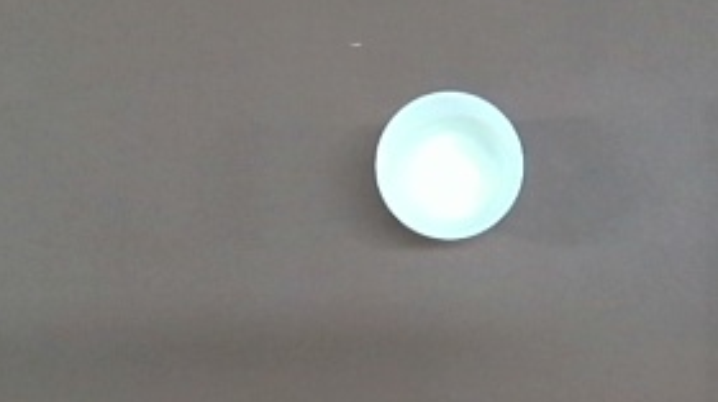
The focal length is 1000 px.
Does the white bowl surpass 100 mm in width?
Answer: No.
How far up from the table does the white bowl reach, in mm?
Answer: It stands 66 mm high.
